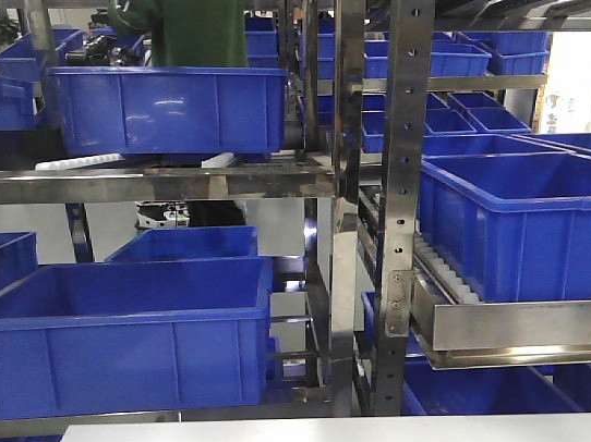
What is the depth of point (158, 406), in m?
0.89
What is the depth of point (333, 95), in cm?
71.7
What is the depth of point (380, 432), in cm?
77.5
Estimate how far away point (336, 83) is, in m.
0.71
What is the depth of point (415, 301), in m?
0.88
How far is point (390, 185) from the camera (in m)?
0.80
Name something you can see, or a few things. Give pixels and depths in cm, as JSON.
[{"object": "upper blue plastic bin", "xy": [103, 109], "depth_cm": 111.4}, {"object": "right blue plastic bin", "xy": [535, 225], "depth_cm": 74.4}, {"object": "large blue plastic bin", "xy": [134, 334], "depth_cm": 85.1}]
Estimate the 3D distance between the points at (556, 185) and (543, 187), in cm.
3.4
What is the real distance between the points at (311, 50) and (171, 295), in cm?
71.5
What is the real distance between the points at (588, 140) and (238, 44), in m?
1.39
